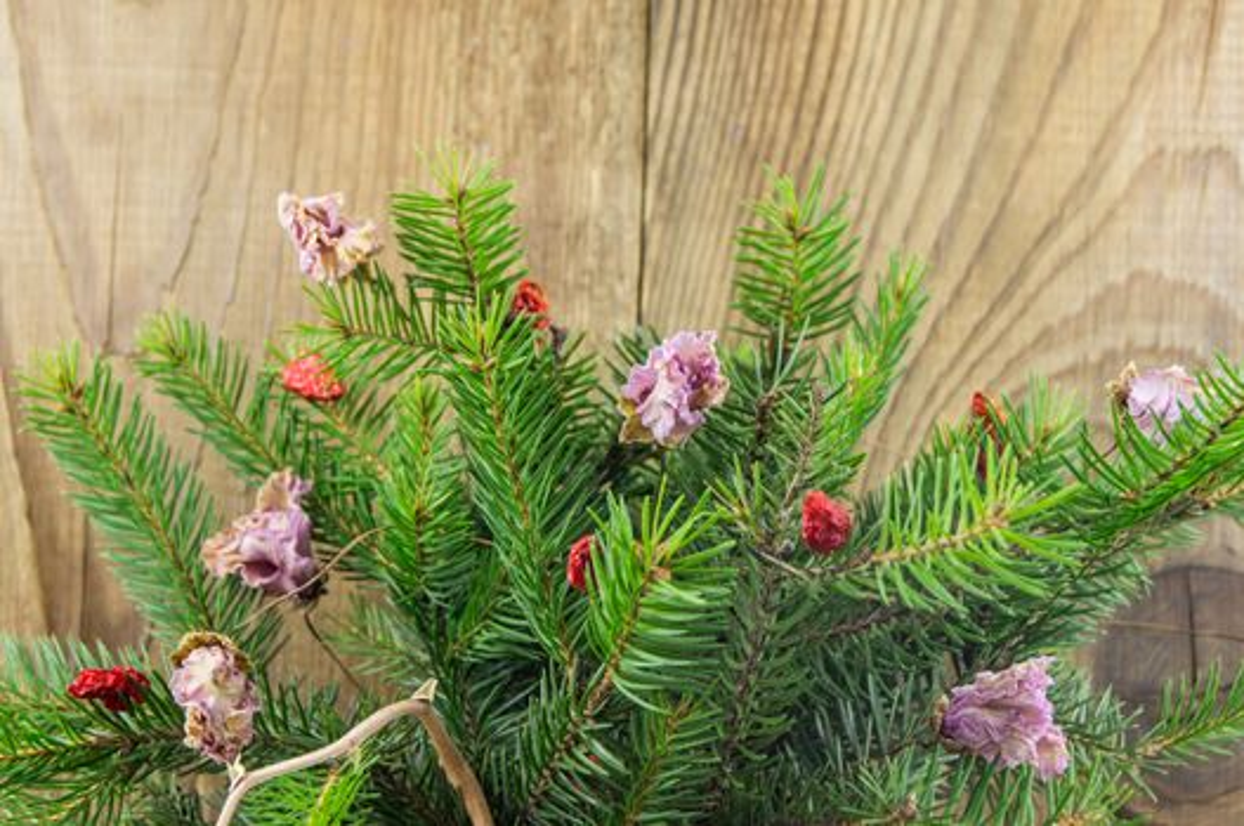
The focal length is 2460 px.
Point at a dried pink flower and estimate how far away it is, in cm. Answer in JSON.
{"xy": [267, 539], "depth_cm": 81.7}
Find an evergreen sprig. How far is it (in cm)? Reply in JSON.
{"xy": [140, 501], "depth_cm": 82.6}
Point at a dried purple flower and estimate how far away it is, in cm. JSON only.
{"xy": [215, 695], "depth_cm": 70.5}
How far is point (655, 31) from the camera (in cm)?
95.2
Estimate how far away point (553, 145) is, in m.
0.955
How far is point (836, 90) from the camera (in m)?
0.953
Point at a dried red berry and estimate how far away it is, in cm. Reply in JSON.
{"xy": [109, 687], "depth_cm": 75.0}
